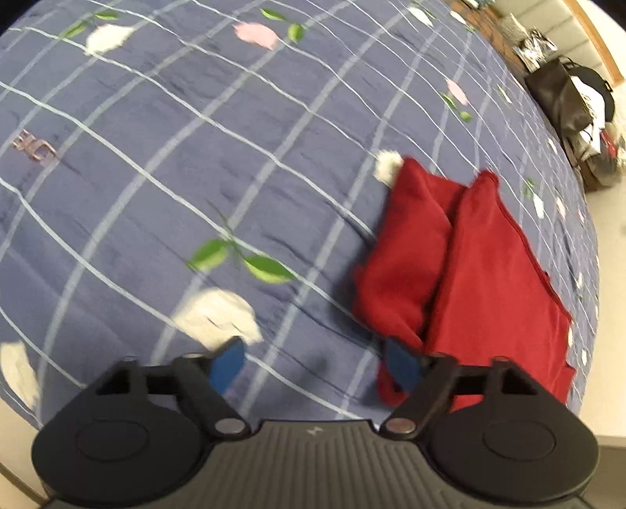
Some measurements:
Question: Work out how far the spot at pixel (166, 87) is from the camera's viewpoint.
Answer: 0.178 m

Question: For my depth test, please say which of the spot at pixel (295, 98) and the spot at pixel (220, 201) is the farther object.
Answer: the spot at pixel (295, 98)

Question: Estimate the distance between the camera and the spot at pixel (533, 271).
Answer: 0.355 m

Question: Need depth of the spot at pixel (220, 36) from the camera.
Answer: 0.205 m

